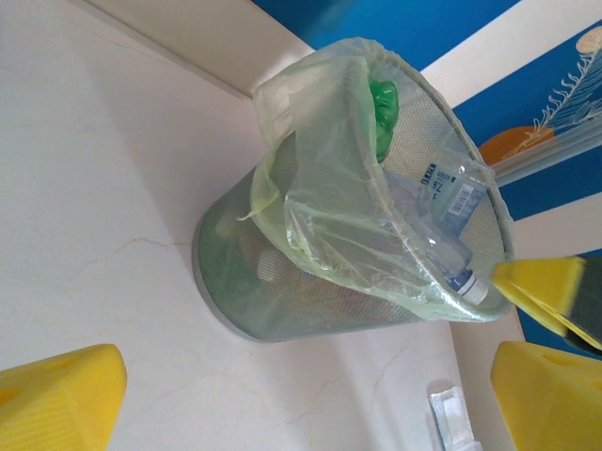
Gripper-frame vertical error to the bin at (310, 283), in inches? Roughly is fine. Down: 5 in.
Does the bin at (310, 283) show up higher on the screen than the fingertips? Yes.
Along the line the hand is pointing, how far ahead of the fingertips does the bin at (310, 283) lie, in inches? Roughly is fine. 8 in.
